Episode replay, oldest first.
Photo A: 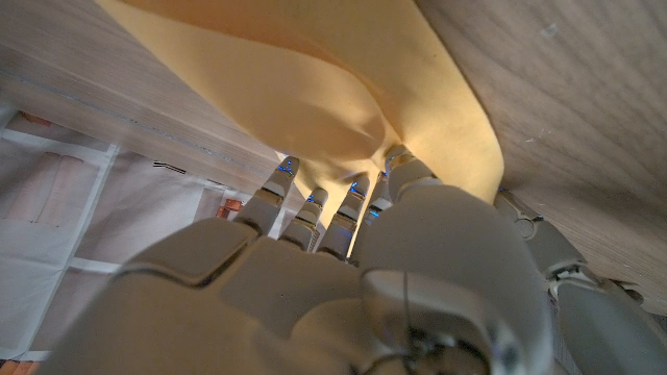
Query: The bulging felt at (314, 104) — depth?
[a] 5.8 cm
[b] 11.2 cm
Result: b
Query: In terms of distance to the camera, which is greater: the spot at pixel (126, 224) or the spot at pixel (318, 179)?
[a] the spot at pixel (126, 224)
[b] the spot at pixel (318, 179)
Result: a
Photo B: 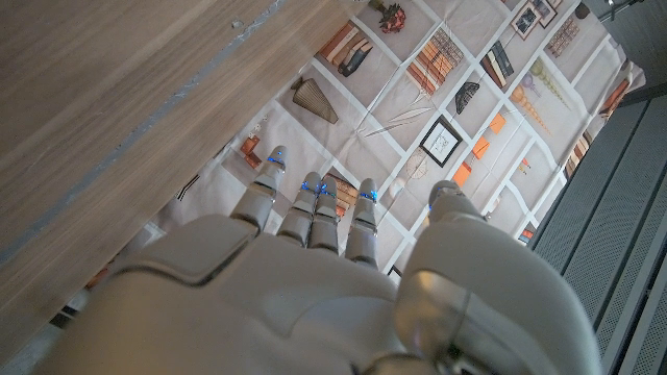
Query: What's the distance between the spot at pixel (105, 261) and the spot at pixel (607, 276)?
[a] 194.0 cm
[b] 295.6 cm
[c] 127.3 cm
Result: a
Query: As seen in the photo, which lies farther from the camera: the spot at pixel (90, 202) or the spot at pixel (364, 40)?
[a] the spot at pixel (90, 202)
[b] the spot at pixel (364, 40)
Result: b
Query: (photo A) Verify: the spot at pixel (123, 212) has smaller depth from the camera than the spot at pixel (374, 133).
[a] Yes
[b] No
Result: b
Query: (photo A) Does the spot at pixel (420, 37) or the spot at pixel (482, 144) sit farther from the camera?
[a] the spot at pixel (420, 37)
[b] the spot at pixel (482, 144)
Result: b
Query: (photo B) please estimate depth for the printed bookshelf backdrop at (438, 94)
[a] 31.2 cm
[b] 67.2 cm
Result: b
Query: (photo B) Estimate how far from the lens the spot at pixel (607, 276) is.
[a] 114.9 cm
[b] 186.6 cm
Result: a
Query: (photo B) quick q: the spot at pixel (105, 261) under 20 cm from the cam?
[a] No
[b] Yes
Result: a
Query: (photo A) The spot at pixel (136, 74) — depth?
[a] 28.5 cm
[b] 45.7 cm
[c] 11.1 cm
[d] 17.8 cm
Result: d
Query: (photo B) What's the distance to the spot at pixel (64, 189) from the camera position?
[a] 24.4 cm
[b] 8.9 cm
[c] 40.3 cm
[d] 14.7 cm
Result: a
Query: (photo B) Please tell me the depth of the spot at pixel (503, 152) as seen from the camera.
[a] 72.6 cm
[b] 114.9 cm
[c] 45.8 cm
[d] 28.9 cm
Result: a
